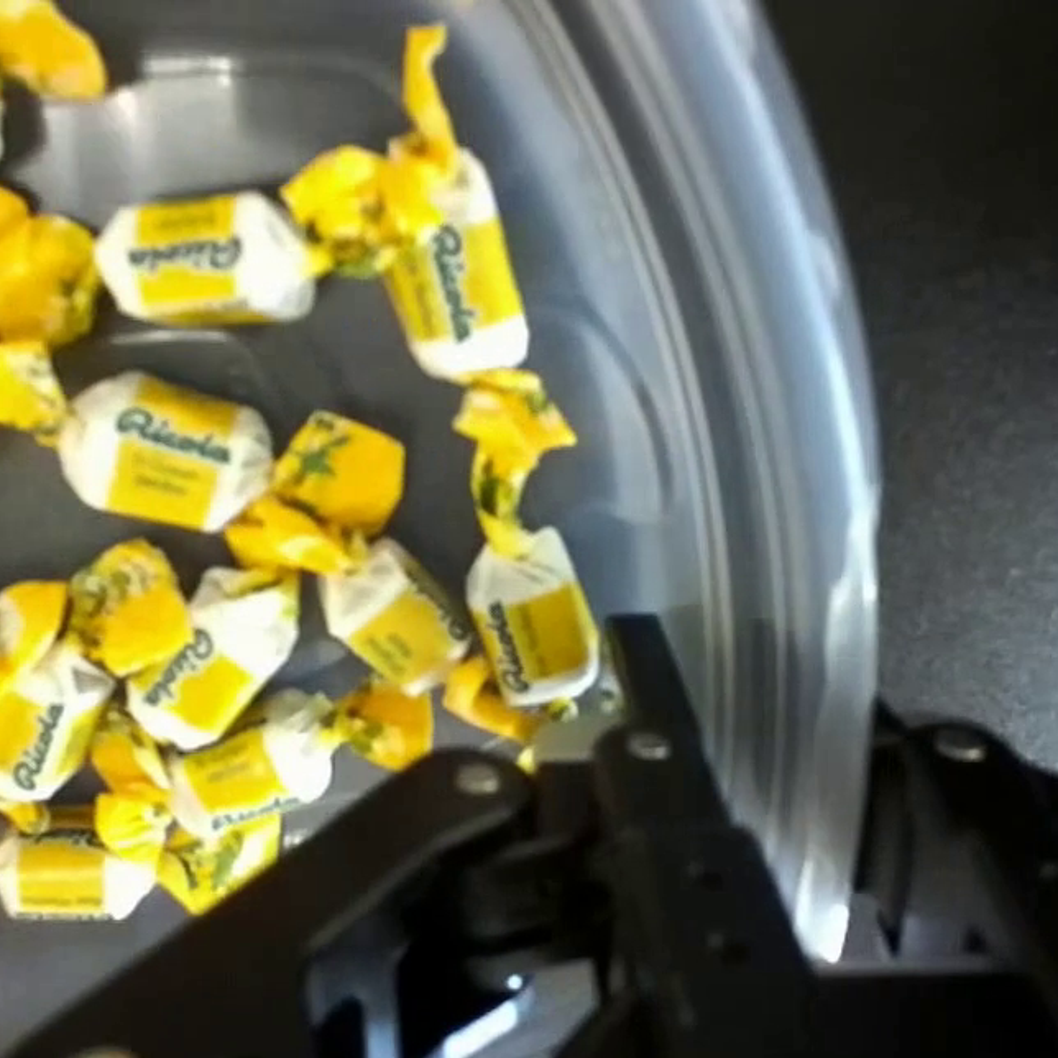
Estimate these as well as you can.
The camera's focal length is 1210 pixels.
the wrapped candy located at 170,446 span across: 20 mm
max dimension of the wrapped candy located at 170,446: 29 mm
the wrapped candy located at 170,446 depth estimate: 168 mm
